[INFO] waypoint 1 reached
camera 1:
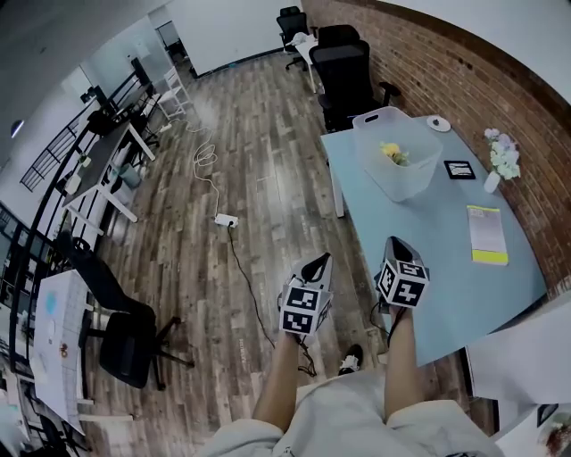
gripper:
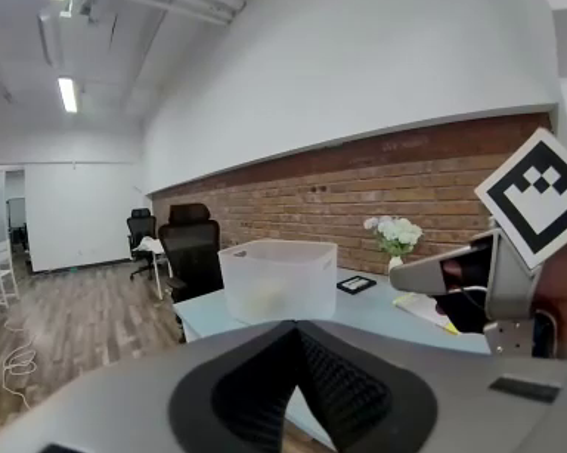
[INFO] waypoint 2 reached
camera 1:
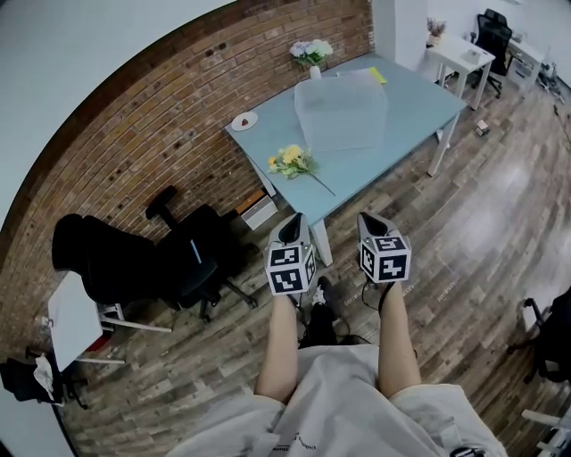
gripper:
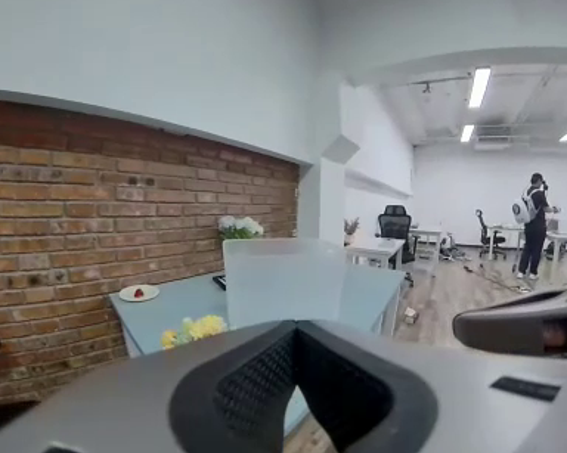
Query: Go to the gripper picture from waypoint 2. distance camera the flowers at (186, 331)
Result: 0.47 m
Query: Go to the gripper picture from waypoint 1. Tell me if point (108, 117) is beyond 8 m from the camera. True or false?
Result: false
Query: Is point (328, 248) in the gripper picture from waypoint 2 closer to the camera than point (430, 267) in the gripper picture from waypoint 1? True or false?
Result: false
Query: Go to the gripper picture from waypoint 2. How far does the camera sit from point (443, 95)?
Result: 2.83 m
